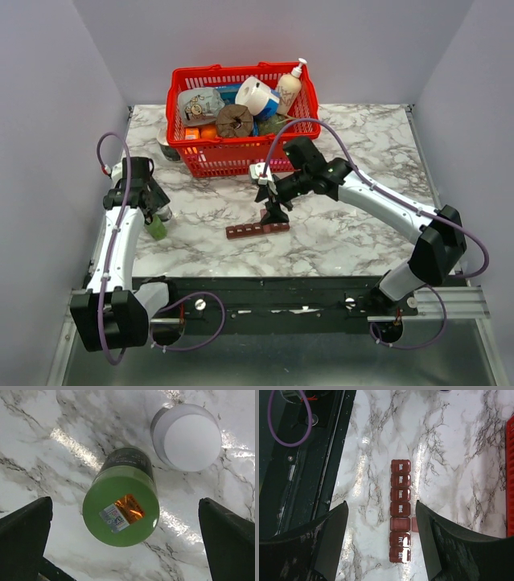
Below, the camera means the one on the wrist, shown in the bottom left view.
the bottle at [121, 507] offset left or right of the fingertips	Left: 3 mm.
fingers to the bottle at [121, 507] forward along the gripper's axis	7 mm.
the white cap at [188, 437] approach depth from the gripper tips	46 mm.
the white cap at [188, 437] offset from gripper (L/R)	Right: 41 mm.
